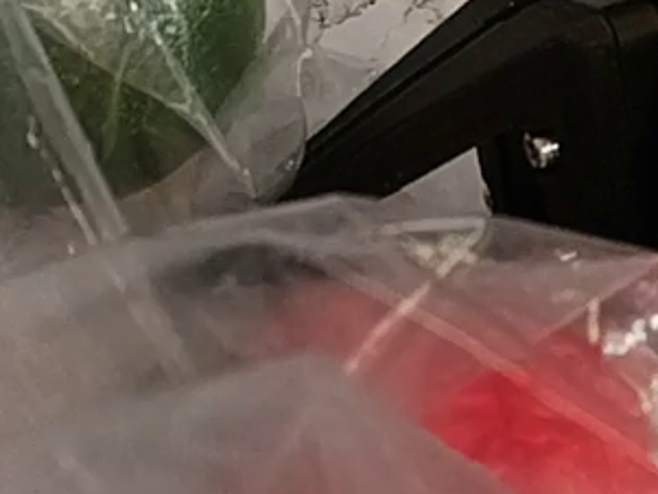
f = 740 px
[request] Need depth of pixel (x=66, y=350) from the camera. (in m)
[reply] 0.117 m, roughly.
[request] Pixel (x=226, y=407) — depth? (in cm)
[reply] About 11.3 cm from the camera.
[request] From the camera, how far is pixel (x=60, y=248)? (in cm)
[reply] Its depth is about 12.5 cm.
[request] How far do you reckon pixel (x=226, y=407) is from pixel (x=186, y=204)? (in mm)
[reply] Approximately 39 mm.
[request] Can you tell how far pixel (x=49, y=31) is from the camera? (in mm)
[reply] Close to 116 mm.
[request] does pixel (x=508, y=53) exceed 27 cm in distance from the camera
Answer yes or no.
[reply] No
